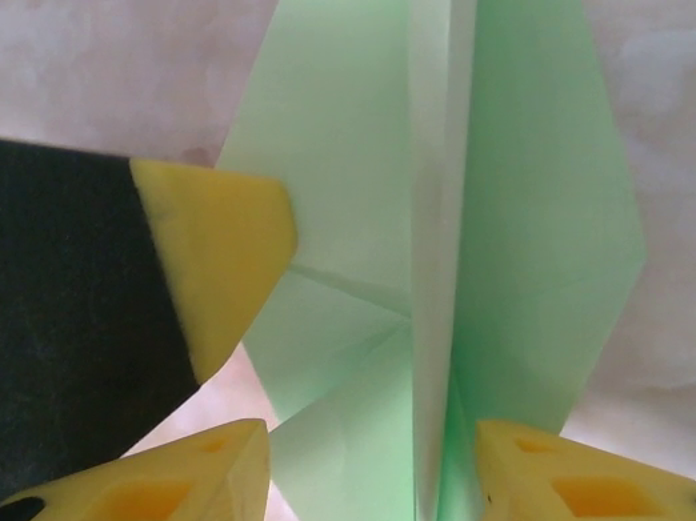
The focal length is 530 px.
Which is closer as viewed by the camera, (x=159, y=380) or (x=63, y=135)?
(x=159, y=380)

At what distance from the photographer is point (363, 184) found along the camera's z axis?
4.85 inches

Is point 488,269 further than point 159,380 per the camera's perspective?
Yes

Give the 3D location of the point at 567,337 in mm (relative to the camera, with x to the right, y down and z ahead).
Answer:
(45, 16, 107)

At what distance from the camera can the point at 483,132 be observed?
0.356 ft

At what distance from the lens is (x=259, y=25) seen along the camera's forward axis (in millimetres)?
129

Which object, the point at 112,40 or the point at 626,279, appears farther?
the point at 112,40

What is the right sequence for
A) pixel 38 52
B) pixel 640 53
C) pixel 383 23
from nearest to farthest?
pixel 640 53, pixel 383 23, pixel 38 52

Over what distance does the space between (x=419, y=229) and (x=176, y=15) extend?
0.289 feet

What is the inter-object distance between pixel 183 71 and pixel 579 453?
0.130 metres

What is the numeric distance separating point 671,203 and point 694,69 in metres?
0.024

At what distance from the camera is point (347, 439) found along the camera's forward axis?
135mm

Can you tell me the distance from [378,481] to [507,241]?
6.9cm

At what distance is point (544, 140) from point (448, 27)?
0.103 feet

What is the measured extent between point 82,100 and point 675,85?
15.8 cm

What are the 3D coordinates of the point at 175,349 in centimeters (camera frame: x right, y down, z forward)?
(-2.5, 1.3, 7.9)

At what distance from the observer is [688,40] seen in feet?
0.292

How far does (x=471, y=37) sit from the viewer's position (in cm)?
10.6

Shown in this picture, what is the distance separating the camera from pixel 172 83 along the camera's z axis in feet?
0.472

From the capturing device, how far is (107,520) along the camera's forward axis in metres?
0.067

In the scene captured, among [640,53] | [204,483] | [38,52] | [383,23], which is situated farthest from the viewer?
[38,52]

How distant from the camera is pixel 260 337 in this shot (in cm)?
14.5

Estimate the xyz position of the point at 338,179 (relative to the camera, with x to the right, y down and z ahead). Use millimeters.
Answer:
(-2, -20, 126)
